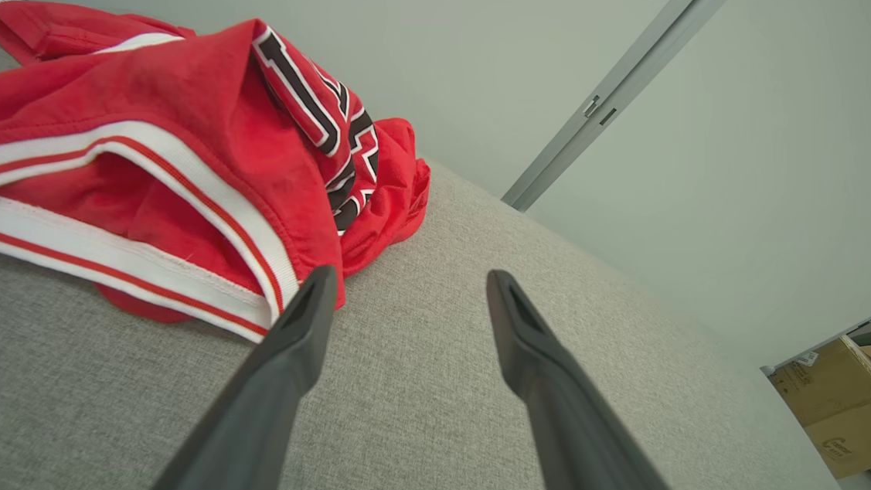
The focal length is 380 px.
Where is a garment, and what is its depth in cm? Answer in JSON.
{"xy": [138, 134], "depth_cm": 14.1}
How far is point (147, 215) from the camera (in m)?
0.156
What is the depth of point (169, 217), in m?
0.157
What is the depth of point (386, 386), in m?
0.203
